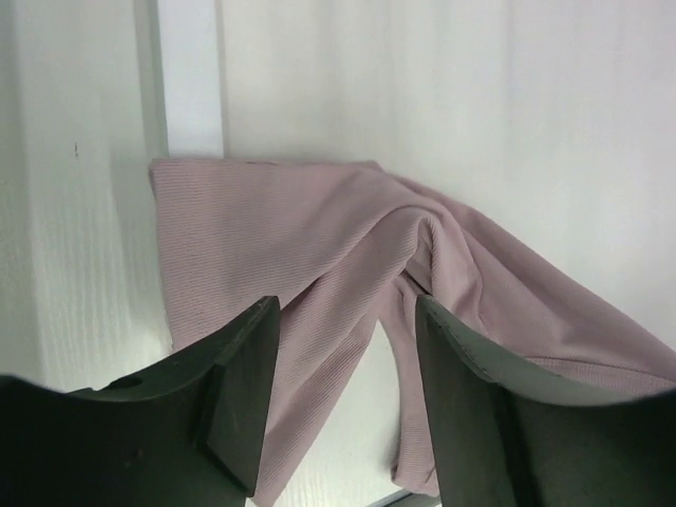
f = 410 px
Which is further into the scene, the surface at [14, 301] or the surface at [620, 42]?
The surface at [620, 42]
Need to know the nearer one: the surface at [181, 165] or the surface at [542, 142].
The surface at [181, 165]
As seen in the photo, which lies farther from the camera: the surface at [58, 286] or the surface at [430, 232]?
The surface at [430, 232]
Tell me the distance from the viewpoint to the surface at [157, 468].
6.1 centimeters
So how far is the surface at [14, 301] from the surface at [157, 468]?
19.4 centimeters
